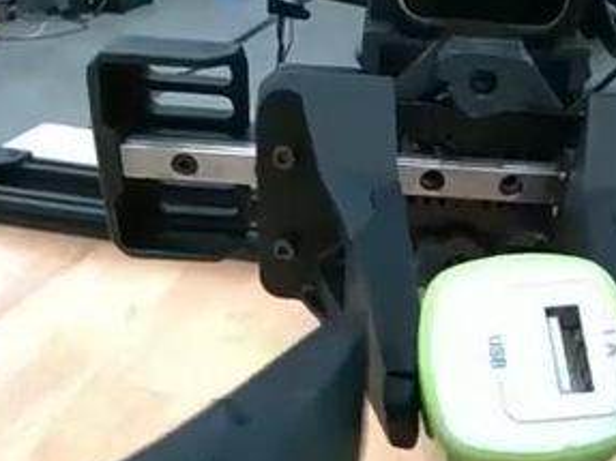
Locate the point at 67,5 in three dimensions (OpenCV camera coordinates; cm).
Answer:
(-139.4, -133.8, 435.6)

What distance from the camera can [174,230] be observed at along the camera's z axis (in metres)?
0.194

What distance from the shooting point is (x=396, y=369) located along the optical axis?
0.107m

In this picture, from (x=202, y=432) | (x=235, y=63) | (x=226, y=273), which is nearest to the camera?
(x=202, y=432)

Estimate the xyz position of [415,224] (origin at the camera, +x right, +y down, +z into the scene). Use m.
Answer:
(0.029, -0.002, 0.186)

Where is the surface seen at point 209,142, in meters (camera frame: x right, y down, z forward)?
(-0.023, -0.022, 0.177)

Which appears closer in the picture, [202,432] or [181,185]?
[202,432]

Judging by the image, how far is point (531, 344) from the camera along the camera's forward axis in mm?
87

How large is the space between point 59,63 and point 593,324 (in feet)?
12.577

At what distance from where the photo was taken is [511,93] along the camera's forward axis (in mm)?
168

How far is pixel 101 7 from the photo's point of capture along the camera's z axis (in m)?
4.450

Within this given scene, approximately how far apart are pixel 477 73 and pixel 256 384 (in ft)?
0.378

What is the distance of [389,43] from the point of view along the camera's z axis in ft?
0.571

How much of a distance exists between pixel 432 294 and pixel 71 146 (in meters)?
0.580

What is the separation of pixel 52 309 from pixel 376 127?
0.337 m

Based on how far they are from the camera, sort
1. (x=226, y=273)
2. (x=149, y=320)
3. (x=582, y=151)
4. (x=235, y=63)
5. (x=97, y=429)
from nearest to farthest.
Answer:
(x=582, y=151) < (x=235, y=63) < (x=97, y=429) < (x=149, y=320) < (x=226, y=273)

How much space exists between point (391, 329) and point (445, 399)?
0.085ft

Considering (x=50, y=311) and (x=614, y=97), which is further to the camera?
(x=50, y=311)

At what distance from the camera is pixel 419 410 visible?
106 millimetres

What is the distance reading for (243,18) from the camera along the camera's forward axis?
4.325 m

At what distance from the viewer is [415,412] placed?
10.5 cm

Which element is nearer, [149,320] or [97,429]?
[97,429]

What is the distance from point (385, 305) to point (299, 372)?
35 mm
